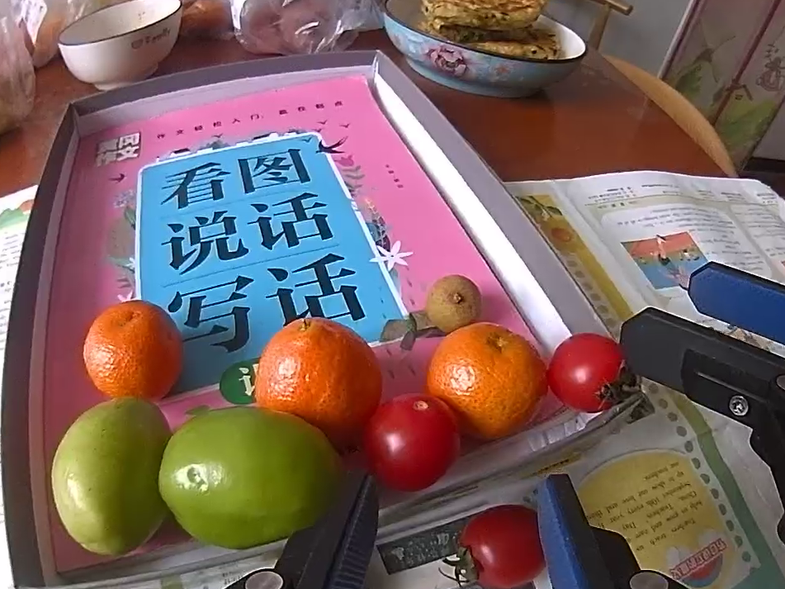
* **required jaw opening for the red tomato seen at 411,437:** 29 millimeters
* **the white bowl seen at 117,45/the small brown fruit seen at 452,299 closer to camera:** the small brown fruit
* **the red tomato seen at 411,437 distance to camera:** 152 millimeters
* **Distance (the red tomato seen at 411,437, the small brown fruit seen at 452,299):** 68 millimeters
